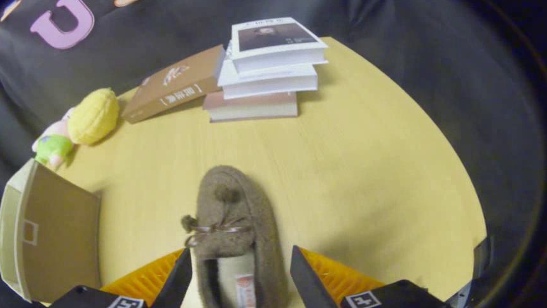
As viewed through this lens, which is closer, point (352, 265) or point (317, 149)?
point (352, 265)

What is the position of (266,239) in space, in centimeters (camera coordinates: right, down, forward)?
(-0.4, 9.2, 18.2)

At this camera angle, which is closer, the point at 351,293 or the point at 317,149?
the point at 351,293

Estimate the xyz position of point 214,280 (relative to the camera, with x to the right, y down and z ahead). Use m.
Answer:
(-0.054, 0.143, 0.164)

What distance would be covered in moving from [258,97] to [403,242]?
33.3 centimetres

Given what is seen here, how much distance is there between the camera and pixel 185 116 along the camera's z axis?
401 mm

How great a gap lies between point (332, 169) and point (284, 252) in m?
0.143

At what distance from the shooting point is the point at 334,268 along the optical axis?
10.7 centimetres

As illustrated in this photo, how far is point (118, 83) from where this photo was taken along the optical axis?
0.617m

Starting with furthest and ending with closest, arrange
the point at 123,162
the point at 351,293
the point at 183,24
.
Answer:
the point at 183,24 > the point at 123,162 > the point at 351,293

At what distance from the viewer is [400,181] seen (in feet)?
0.864

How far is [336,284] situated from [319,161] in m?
0.219

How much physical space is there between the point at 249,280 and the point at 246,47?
40.0 centimetres

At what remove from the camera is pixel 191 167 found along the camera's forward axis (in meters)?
0.316

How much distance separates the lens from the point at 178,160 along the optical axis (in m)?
0.331

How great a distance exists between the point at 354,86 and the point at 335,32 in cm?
39.8

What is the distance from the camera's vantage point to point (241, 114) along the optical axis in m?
0.362

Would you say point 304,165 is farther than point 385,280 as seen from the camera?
Yes

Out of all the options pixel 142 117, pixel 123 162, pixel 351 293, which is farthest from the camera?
pixel 142 117

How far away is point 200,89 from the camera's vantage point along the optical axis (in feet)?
1.193

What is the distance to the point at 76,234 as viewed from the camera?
0.200m

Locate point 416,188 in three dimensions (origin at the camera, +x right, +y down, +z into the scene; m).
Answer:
(0.215, 0.051, 0.253)

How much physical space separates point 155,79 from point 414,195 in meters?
0.632
